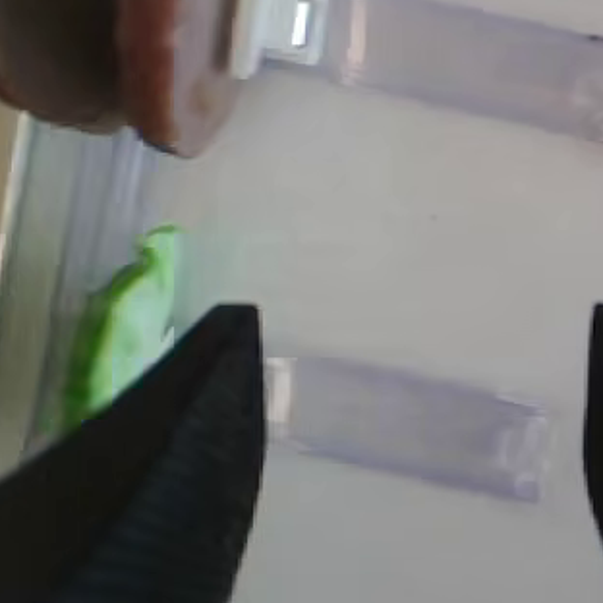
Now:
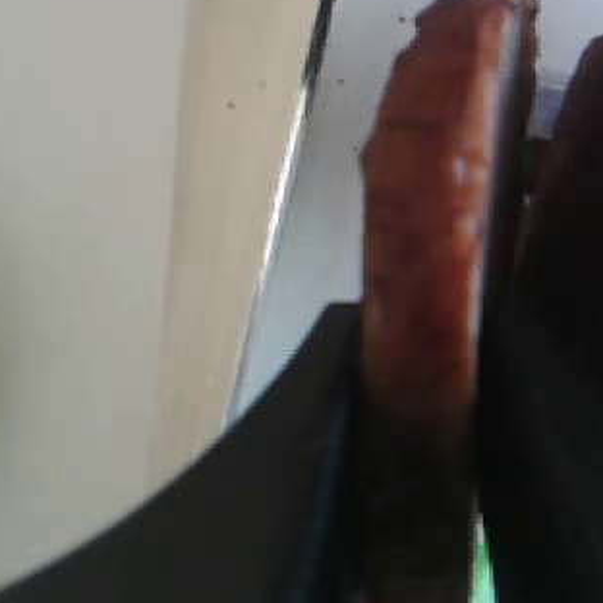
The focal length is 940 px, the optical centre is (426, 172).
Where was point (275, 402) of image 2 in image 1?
on the gripper
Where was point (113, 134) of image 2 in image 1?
out of view
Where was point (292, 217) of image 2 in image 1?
hidden
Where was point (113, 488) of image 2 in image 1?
out of view
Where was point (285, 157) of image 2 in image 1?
hidden
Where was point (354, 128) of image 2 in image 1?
out of view
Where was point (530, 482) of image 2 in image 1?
on the gripper
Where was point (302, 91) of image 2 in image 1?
out of view
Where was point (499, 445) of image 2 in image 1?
on the gripper
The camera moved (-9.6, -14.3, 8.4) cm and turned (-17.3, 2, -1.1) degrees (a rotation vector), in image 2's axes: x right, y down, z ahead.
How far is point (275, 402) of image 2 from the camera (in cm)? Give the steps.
In image 1: it moves with the camera, so can't triangulate
Depth by eye ≈ 9.1 cm
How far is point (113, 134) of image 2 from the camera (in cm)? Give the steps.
In image 1: out of view, so can't triangulate
Depth by eye ≈ 18.7 cm
